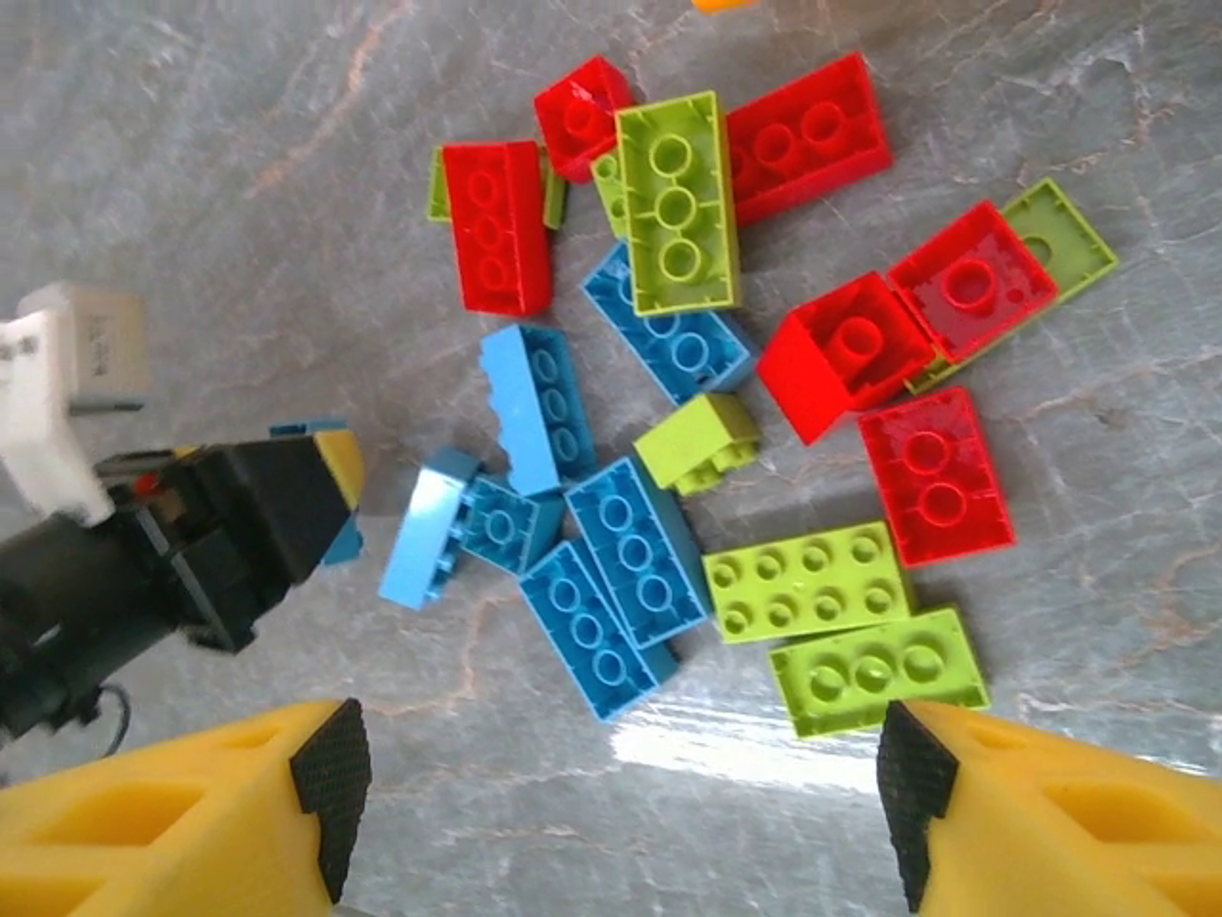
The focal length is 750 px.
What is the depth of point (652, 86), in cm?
28.3
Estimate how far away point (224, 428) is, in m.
0.425
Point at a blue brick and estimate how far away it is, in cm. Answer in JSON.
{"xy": [617, 673], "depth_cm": 28.3}
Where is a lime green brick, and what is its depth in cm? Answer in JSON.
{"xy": [833, 581], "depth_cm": 23.9}
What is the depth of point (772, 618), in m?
0.247
